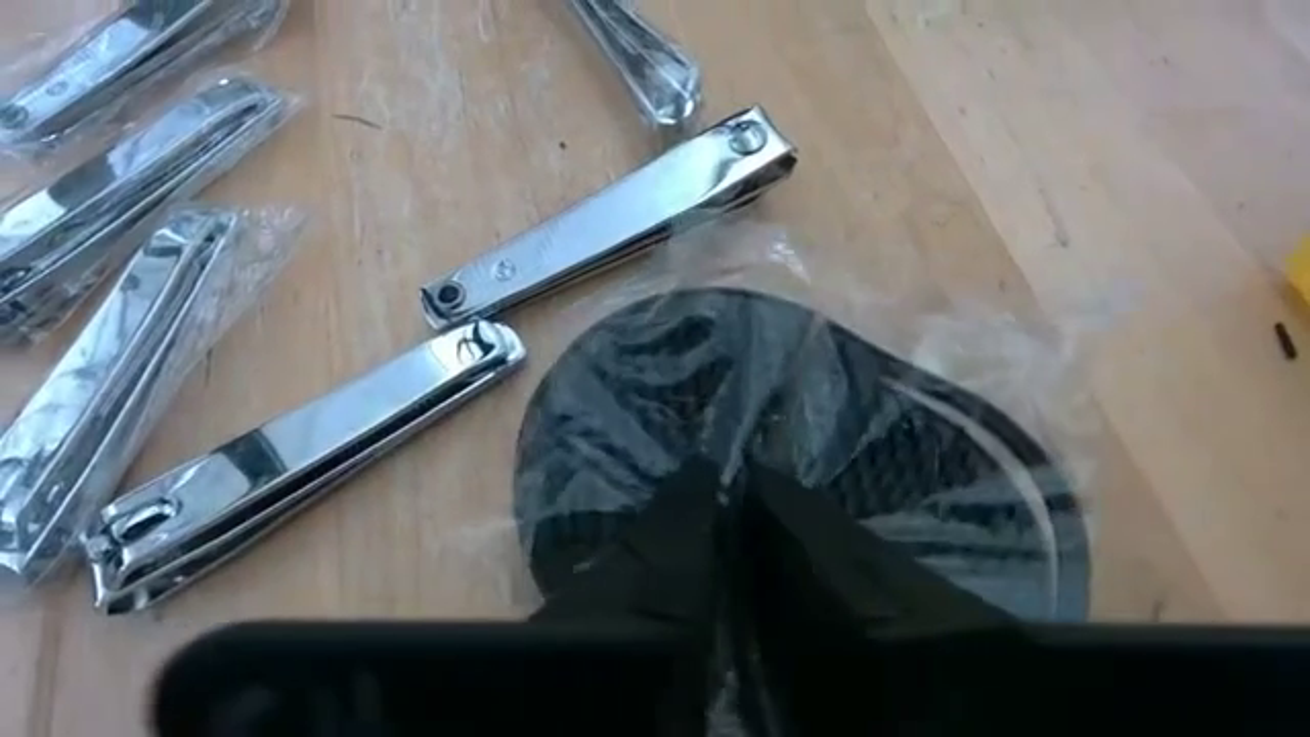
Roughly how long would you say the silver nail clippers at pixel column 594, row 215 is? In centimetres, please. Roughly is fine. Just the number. 7
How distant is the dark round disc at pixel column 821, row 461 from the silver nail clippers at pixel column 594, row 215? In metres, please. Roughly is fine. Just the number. 0.06
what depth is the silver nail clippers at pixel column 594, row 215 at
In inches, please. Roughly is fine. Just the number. 5
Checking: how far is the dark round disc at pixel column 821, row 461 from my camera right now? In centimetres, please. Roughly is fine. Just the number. 11
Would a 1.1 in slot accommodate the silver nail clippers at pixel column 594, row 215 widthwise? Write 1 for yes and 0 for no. 1
